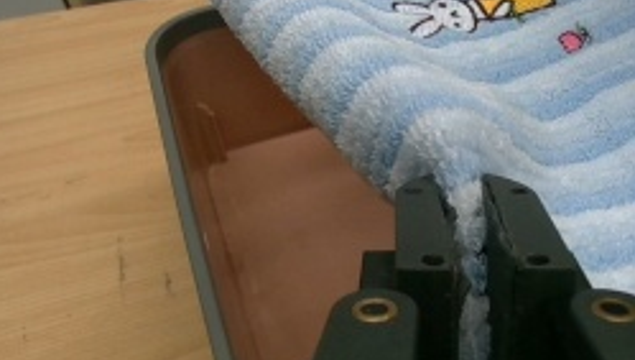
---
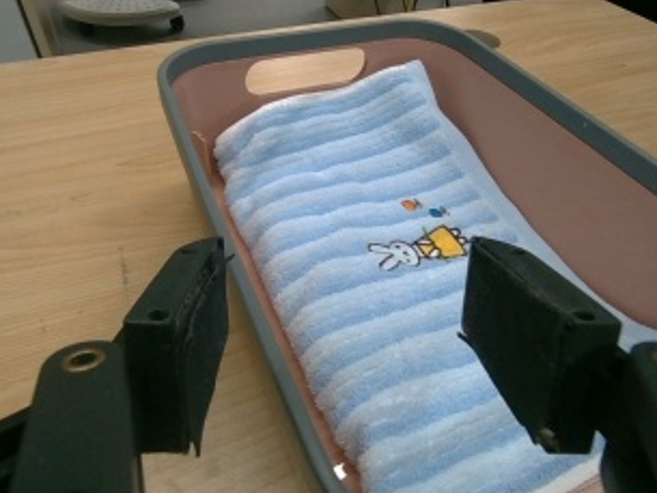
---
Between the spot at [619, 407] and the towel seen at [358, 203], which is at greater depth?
the towel seen at [358, 203]
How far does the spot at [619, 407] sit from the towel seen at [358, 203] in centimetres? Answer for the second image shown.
21.4 centimeters
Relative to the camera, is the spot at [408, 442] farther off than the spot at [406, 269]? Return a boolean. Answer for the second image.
false
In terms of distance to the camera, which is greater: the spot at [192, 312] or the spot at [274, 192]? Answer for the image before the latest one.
the spot at [274, 192]
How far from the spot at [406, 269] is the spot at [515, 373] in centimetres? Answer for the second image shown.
16.4 centimeters
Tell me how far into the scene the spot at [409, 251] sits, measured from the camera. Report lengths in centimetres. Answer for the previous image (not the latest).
8.0 centimeters
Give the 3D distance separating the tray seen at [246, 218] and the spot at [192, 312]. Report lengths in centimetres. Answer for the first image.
5.8 centimeters
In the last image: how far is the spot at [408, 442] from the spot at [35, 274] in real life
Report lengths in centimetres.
21.4 centimeters
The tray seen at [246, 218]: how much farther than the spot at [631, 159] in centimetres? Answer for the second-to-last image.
15.6 centimeters
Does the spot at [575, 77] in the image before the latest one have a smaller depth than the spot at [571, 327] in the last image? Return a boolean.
false
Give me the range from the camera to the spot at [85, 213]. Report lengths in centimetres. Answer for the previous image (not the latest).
32.3 centimeters
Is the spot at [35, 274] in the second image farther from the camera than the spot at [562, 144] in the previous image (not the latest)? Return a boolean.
true
